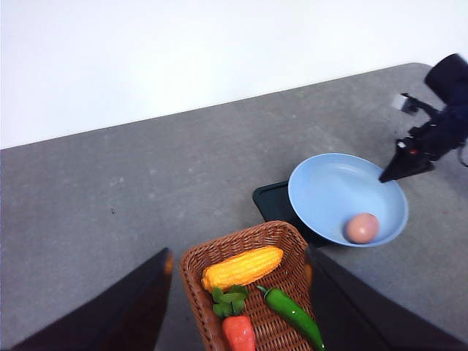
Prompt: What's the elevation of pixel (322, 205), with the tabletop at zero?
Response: about 2.7cm

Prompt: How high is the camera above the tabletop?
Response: about 50.3cm

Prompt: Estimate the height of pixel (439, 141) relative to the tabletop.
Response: about 18.4cm

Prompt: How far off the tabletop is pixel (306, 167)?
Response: about 6.5cm

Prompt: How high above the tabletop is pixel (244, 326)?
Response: about 5.1cm

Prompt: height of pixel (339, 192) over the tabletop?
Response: about 2.7cm

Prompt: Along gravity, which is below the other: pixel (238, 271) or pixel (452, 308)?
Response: pixel (452, 308)

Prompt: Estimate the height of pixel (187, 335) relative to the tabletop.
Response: about 0.0cm

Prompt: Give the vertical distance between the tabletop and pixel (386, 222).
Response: about 4.9cm

